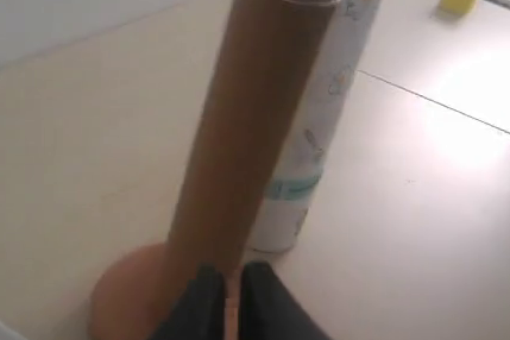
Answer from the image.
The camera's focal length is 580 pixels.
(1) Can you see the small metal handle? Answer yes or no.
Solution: no
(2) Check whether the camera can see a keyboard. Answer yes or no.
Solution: no
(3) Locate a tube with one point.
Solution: [246, 131]
